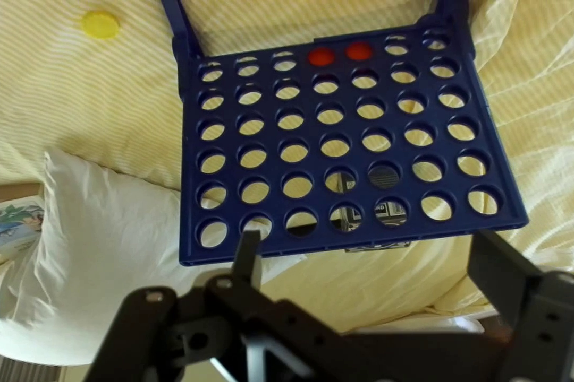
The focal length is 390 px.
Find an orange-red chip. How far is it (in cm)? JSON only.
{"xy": [359, 51], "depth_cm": 36.8}
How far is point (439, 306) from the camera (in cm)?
134.9
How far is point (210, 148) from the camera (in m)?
0.342
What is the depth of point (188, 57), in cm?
36.9
